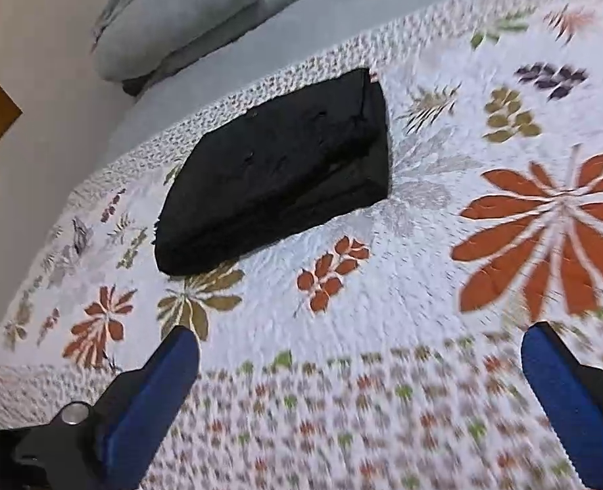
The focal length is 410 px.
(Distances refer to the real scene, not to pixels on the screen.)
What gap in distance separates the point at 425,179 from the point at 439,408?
20.8cm

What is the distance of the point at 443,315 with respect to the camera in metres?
0.271

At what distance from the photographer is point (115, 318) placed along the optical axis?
0.523 m

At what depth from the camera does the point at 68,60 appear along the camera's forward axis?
1701mm

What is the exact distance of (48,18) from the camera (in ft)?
5.126

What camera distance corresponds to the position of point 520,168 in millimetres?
298

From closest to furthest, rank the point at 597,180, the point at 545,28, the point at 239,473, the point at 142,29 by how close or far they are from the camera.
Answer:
the point at 597,180 → the point at 239,473 → the point at 545,28 → the point at 142,29

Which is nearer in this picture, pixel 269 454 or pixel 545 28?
pixel 269 454

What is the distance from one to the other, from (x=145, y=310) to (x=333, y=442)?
1.055 ft

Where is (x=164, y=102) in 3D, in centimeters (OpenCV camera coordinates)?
(-42.6, -41.6, 111.8)

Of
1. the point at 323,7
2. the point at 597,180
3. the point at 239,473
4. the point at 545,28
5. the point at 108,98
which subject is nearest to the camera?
the point at 597,180

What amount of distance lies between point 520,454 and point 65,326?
0.674 meters

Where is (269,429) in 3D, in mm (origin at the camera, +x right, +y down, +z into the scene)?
(-29, 148, 301)

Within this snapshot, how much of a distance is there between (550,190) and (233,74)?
82.8cm

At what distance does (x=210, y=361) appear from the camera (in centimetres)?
37.9

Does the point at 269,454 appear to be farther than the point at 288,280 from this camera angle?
No

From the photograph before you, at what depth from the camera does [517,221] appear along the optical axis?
0.274 m

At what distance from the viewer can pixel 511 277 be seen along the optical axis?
255 millimetres

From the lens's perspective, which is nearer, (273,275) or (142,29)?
(273,275)

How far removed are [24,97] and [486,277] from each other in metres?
2.010

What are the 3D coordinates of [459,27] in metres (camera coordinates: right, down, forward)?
(0.221, -0.313, 0.487)

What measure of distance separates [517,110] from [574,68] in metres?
0.088

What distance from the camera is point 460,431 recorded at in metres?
0.217
